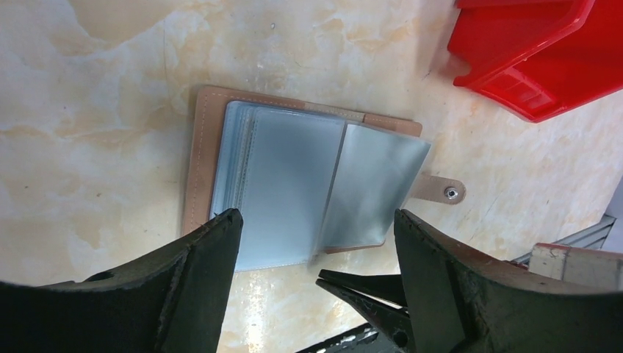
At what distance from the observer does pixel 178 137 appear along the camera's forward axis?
0.15m

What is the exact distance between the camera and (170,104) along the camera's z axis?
14.6 centimetres

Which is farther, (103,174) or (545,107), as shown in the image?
(545,107)

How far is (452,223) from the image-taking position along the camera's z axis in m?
0.32

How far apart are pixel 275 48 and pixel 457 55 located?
0.14 meters

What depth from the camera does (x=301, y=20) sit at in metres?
0.16

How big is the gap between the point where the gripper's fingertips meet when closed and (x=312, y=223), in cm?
5.1

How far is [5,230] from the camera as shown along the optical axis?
0.13 m

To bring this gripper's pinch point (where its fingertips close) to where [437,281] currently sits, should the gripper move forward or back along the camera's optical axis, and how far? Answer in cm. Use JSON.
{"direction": "back", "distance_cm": 5.3}

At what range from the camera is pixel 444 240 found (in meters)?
0.11

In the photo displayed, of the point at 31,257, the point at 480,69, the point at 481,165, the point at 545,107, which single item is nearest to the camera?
the point at 31,257

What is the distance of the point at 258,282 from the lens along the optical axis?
0.21 m

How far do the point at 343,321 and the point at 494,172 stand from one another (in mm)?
213

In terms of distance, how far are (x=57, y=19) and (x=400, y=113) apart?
0.626 feet

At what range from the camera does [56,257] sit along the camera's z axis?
0.14 m

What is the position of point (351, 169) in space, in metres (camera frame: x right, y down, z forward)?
(0.022, -0.004, 0.203)

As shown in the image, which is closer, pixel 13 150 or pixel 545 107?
pixel 13 150

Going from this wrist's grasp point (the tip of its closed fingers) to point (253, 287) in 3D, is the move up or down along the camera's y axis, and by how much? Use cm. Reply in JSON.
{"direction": "down", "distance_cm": 5.5}

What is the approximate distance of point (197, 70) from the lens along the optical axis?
147 millimetres

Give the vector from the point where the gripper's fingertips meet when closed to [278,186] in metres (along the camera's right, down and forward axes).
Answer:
(-0.021, -0.014, 0.026)

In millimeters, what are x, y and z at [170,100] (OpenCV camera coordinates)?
(-68, -35, 146)

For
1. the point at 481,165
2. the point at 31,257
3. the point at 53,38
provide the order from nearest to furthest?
the point at 53,38 → the point at 31,257 → the point at 481,165

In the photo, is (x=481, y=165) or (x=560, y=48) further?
(x=481, y=165)

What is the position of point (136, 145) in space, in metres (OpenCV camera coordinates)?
(-0.083, -0.014, 0.145)

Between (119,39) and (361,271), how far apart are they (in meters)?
0.23

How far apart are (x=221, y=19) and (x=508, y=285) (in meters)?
0.15

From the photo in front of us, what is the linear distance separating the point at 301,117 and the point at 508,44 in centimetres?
14.0
